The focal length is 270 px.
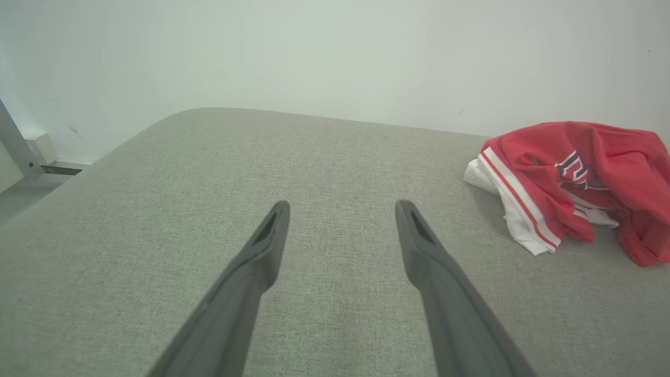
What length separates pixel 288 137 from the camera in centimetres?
39.6

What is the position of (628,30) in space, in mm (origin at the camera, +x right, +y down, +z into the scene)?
(625, -339, 521)

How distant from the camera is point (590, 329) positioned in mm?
194

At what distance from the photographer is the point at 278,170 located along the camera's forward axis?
320 millimetres

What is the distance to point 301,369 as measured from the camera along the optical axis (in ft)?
0.544

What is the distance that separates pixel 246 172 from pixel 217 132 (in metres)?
0.135

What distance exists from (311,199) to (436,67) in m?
0.498

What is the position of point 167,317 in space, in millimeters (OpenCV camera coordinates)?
(-121, 93, 185)

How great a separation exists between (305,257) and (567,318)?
8.73 inches

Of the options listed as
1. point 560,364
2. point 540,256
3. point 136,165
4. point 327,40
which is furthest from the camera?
point 327,40

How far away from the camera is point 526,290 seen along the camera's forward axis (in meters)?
0.215

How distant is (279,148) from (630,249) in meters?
0.411

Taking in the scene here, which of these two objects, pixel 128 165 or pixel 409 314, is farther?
pixel 128 165

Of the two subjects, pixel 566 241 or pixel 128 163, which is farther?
pixel 128 163

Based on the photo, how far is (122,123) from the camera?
0.710 metres

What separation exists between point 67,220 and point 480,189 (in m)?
0.441

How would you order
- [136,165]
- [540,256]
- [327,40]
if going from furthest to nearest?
[327,40]
[136,165]
[540,256]

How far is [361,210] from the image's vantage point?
272 mm

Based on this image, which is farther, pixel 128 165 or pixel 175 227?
pixel 128 165

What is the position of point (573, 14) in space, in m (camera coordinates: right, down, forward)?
(0.492, -0.359, 0.521)

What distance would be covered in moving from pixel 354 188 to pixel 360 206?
1.18 inches

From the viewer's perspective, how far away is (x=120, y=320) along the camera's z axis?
18.1 centimetres

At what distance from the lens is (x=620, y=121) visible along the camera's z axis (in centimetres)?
61.7
